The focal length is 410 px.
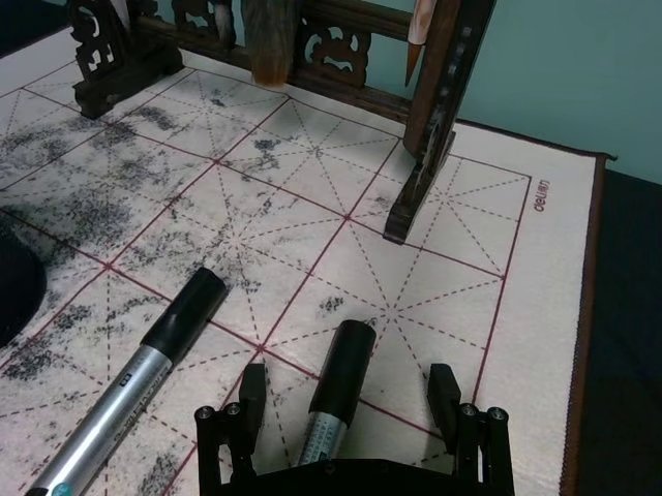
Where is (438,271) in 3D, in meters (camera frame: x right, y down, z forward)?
(0.062, 0.013, 0.232)

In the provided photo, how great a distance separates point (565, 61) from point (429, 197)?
138mm

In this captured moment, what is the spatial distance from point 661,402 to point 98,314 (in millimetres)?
273

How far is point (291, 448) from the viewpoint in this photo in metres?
0.170

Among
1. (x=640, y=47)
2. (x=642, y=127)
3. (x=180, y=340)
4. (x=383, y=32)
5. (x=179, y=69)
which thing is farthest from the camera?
(x=179, y=69)

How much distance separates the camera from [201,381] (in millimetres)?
185

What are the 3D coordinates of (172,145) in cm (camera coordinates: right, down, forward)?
(-11.2, -7.4, 29.1)

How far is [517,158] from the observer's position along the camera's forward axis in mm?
301

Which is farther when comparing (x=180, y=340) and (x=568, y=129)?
(x=568, y=129)

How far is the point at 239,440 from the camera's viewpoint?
12.6 centimetres

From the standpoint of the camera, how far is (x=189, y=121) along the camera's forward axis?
0.311 m

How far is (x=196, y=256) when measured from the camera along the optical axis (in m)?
0.230

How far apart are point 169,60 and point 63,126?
104 mm

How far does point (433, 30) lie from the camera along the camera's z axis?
0.195 metres

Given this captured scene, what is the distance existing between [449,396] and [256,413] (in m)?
0.068

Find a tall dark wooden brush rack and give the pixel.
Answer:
[424, 133]

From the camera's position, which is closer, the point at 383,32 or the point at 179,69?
the point at 383,32

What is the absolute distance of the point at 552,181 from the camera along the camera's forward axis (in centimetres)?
28.4
